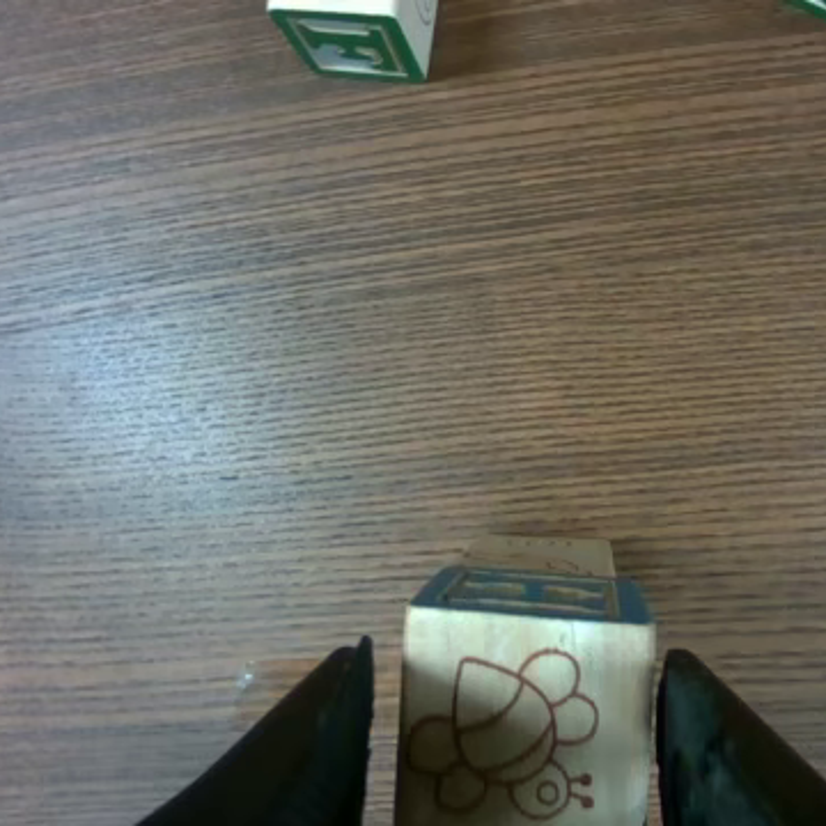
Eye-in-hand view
<question>If a depth image from this camera shows near things brighter, would the green-lettered cube at (361,37) appear darker than the pale wooden cube at (528,641)?
1) yes 2) no</question>
<answer>1</answer>
<question>Name the side of the green-lettered cube at (361,37) where the pale wooden cube at (528,641) isn't, right or left.
1) right 2) left</question>
<answer>2</answer>
<question>Someone told to hand over the left one of the green-lettered cube at (361,37) and the pale wooden cube at (528,641), as seen in this photo, gives the green-lettered cube at (361,37). Was that wrong?
1) no 2) yes</question>
<answer>1</answer>
<question>If y increases upward from the bottom of the image, is the y of the pale wooden cube at (528,641) minus the y of the green-lettered cube at (361,37) positive or negative?
1) positive 2) negative</question>
<answer>2</answer>
<question>In pixel coordinates with the origin at the top-left and y increasing downward, which has the smaller y value: the green-lettered cube at (361,37) or the pale wooden cube at (528,641)?
1) the green-lettered cube 2) the pale wooden cube</question>
<answer>1</answer>
